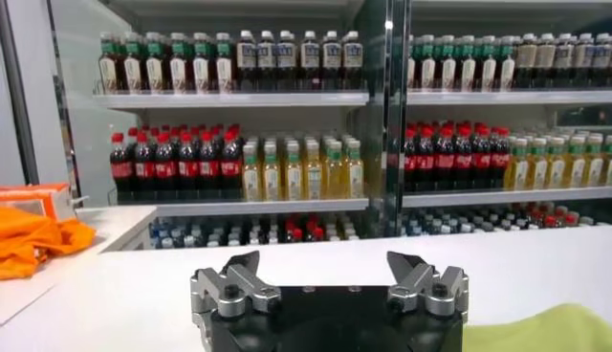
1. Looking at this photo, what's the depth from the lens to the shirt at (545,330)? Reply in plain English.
The range from the camera to the shirt at (545,330) is 33.5 centimetres.
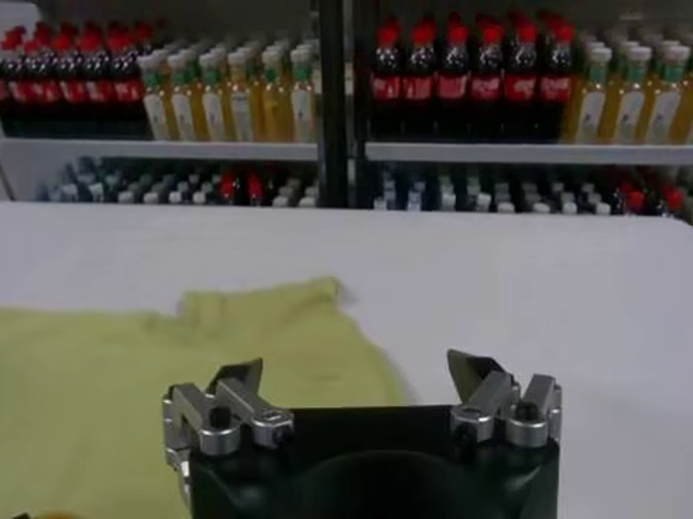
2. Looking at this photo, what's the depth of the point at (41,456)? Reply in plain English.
The range from the camera to the point at (41,456) is 31.3 centimetres.
